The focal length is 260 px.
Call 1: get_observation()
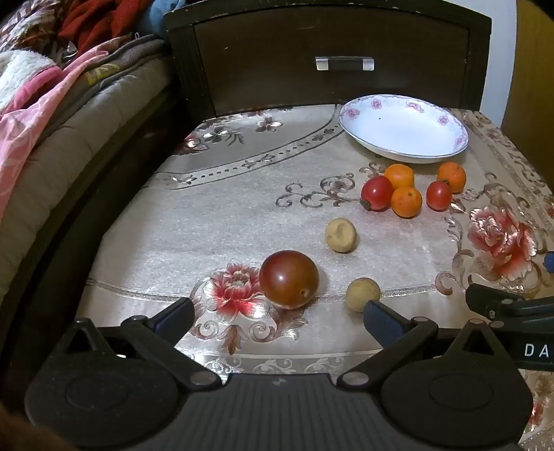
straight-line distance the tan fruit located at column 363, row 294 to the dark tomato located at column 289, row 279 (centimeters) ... 5.3
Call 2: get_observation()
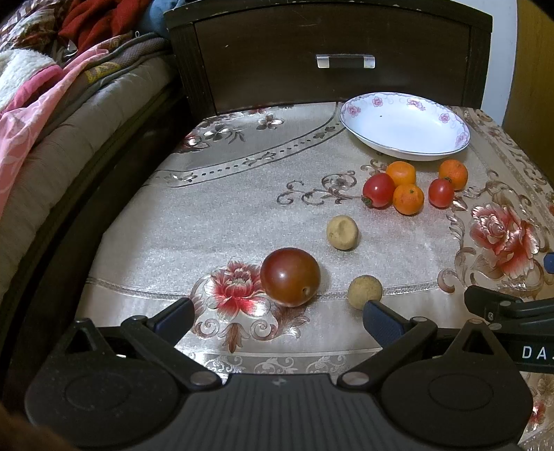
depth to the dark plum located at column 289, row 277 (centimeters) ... 16.6
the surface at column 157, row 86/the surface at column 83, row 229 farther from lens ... surface at column 157, row 86
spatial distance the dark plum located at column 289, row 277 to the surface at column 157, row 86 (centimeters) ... 38.1
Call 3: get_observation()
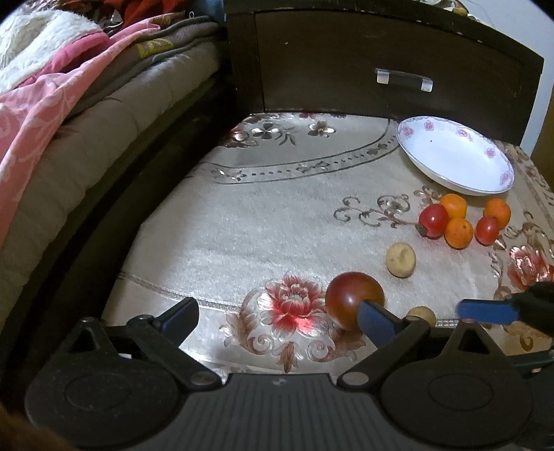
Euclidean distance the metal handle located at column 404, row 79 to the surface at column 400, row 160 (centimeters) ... 13.2
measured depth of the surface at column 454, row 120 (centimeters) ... 34.0
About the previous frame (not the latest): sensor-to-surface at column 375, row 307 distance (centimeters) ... 11.6
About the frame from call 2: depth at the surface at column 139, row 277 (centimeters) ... 21.3
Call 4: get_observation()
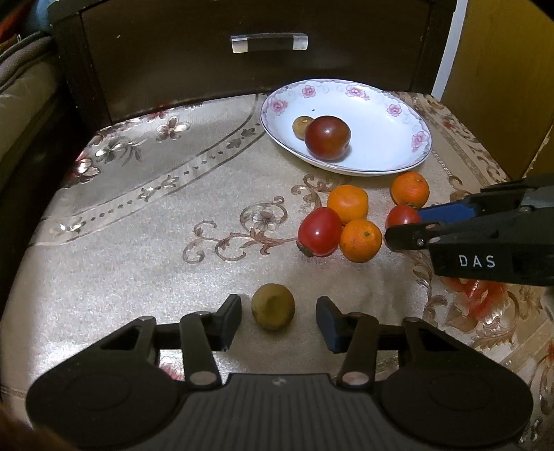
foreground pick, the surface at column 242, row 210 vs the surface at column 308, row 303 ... surface at column 308, row 303
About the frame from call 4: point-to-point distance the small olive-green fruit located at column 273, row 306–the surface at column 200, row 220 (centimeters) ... 9.9
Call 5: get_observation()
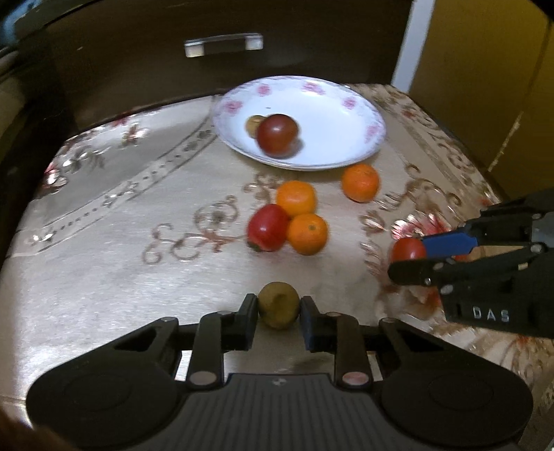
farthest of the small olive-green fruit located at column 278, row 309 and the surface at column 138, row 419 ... small olive-green fruit located at column 278, row 309
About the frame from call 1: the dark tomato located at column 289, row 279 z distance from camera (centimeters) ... 16.8
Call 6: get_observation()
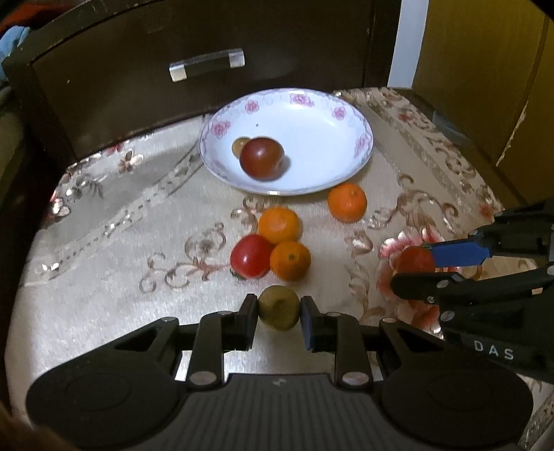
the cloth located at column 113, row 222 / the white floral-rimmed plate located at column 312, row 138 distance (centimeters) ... 24.2
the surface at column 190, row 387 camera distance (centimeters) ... 5.5
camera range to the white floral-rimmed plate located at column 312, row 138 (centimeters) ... 28.8
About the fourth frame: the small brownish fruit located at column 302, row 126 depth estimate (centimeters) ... 24.3
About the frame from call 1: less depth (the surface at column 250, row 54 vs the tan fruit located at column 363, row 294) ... tan fruit located at column 363, row 294
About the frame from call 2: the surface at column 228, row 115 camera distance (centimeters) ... 41.5
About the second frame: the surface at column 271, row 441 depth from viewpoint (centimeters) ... 3.8
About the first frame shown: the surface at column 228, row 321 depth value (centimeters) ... 18.5
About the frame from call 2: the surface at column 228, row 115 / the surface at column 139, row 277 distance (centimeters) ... 31.5
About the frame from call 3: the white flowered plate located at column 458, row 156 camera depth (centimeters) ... 30.7
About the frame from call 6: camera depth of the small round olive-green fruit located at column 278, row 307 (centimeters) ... 13.6
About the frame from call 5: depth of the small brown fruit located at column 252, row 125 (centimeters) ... 25.0
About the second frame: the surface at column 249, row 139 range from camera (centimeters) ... 35.9
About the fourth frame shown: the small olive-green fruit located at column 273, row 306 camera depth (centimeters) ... 14.6
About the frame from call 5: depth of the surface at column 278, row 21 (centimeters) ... 25.2
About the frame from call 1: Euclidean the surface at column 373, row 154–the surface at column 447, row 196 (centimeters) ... 11.8
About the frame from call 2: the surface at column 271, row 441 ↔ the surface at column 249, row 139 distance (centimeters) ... 36.4
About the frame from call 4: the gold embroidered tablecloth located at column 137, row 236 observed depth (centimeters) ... 19.4
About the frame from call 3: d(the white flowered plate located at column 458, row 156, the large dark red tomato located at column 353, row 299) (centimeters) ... 30.7
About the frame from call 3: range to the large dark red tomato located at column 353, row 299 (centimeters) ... 15.7
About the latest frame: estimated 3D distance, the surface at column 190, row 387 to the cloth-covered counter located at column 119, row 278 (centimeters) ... 19.2
